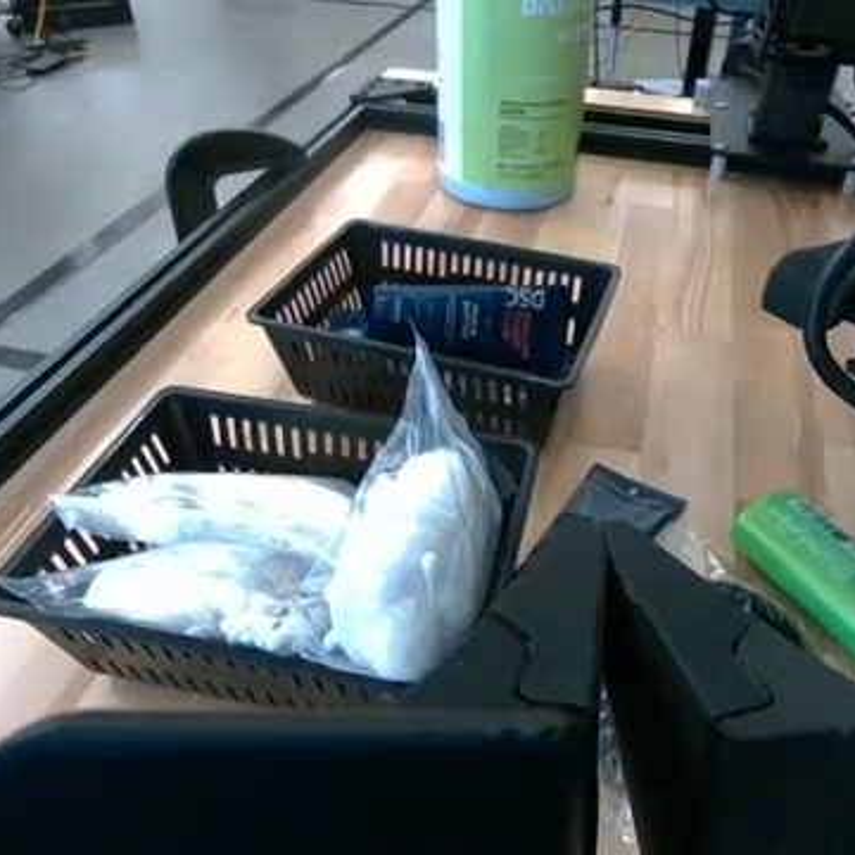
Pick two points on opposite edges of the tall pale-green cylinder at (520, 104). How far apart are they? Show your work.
True size: about 10.0 cm
Endpoints: (440, 104), (583, 104)
Size in pixels = 583 - 440 = 143 px
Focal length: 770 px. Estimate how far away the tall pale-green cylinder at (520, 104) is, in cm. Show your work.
Depth = focal length * true size / size in pixels = 770 * 10.0 / 143 = 53.8 cm
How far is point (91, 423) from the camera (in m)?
0.369
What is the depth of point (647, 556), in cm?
9.0
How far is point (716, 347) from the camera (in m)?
0.443
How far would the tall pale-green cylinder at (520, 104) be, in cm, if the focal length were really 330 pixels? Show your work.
Depth = focal length * true size / size in pixels = 330 * 10.0 / 143 = 23.1 cm
